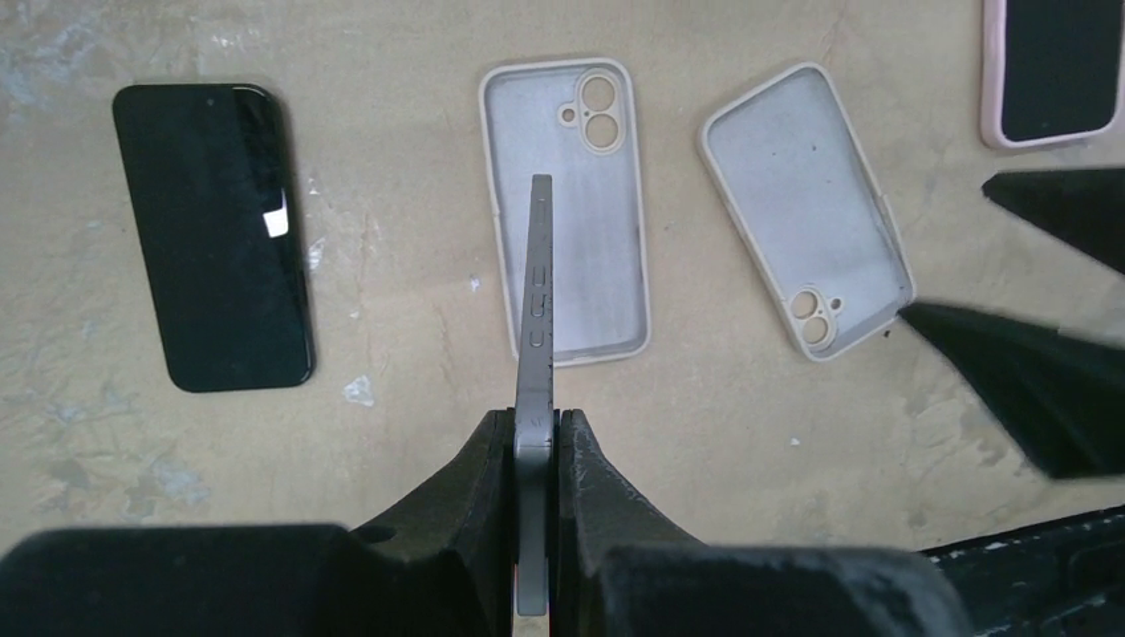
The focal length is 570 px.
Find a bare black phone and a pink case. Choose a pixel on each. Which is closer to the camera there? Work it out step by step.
Bare black phone: at (212, 236), depth ≈ 27.1 cm
Pink case: at (1055, 67), depth ≈ 29.9 cm
Compare the depths: 27.1 < 29.9
Answer: bare black phone
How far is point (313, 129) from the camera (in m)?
0.274
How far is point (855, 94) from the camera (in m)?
0.301
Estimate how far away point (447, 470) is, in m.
0.099
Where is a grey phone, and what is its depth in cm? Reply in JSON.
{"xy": [537, 292], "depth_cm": 13.8}
